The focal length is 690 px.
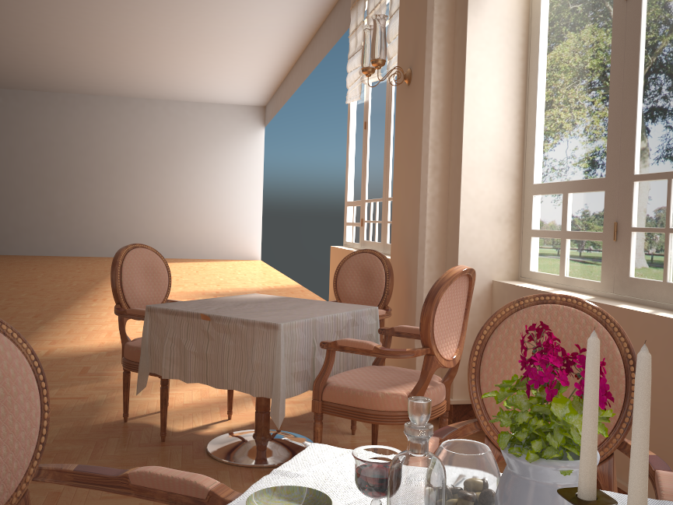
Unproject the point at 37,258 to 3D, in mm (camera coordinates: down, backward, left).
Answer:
(142, -15845, 6858)

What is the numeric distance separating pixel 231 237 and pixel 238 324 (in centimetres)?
1521

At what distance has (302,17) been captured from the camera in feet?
32.4

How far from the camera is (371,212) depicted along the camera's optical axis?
22.3 feet

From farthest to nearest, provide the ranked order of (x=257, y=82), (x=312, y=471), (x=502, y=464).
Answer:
(x=257, y=82), (x=502, y=464), (x=312, y=471)

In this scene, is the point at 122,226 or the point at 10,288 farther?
the point at 122,226

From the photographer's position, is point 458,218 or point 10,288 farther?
point 10,288

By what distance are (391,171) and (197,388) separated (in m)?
2.75

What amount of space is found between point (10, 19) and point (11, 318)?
228 inches

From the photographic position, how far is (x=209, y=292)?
1000 centimetres

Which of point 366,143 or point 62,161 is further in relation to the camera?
point 62,161

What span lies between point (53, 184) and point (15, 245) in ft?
5.70

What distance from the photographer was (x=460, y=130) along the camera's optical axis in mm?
3649

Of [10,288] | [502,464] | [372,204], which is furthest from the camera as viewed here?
[10,288]

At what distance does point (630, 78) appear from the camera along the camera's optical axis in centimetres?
280

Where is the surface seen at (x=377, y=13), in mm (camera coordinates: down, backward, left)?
(-2295, -6597, -396)

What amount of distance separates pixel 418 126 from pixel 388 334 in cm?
130

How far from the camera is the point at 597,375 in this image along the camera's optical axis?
0.60 metres

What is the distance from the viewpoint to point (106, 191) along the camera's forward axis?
56.3 feet

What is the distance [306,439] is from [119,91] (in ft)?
48.2

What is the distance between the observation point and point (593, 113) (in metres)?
3.08

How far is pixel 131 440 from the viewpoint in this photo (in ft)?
11.0

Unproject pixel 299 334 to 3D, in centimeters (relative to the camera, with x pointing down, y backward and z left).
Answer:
(34, -282, 15)
